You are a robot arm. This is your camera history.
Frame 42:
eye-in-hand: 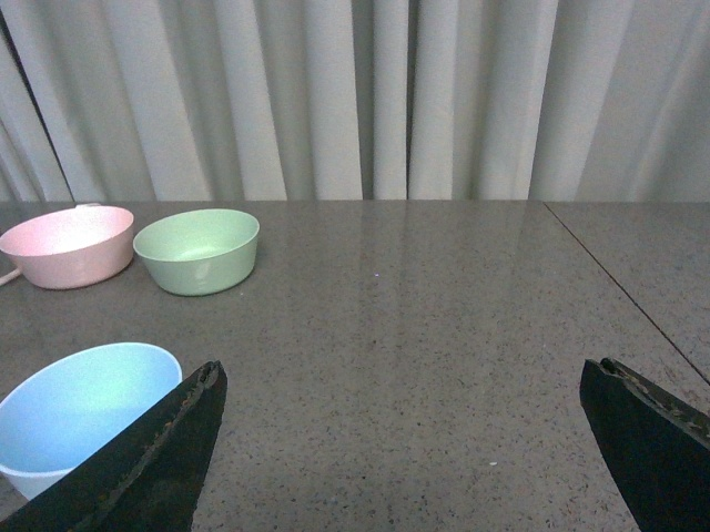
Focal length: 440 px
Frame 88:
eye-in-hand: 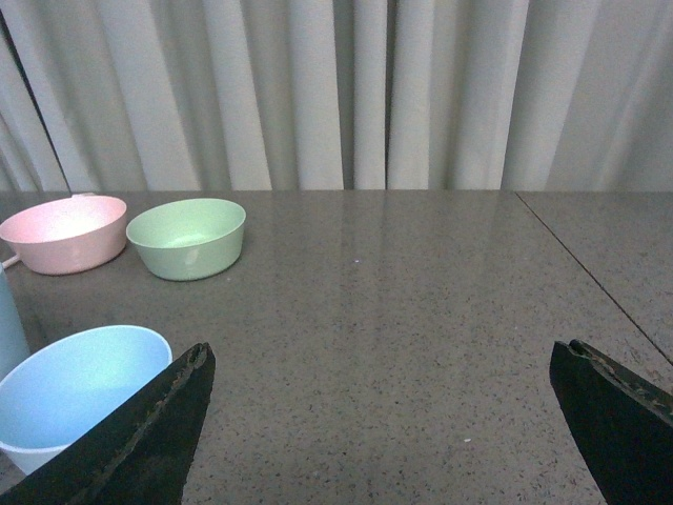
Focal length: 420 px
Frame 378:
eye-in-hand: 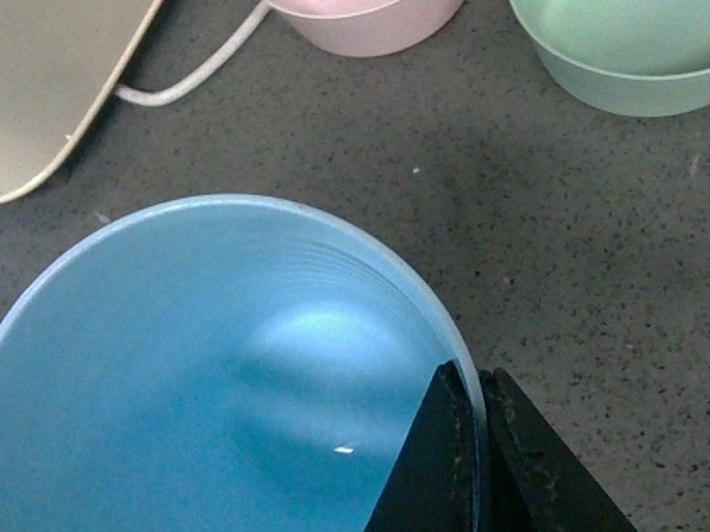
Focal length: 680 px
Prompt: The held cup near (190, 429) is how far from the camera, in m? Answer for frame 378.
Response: 0.152 meters

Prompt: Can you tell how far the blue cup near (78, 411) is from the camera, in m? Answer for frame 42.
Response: 0.228 meters

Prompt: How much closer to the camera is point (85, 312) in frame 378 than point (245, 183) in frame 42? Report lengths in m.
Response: 0.503 meters

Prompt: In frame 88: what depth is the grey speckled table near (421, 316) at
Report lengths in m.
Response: 0.357 meters

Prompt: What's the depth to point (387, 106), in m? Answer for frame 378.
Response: 0.306 meters

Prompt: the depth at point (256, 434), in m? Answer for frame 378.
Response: 0.160 meters

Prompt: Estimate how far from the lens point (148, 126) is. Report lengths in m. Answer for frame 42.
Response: 0.575 meters

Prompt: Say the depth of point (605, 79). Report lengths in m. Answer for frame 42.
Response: 0.547 meters

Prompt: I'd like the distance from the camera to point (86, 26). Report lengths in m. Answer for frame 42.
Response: 0.531 meters

